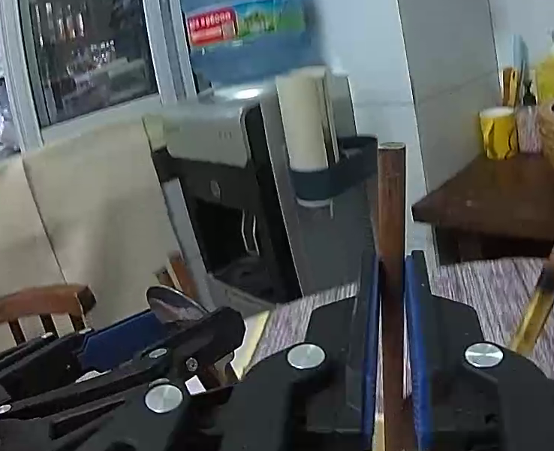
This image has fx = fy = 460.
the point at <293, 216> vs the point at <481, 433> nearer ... the point at <481, 433>
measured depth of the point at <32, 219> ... 87.9 centimetres
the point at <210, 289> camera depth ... 115.1 centimetres
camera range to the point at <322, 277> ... 97.3 centimetres
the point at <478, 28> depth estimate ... 94.6 centimetres
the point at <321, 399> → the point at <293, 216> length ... 80.8 centimetres
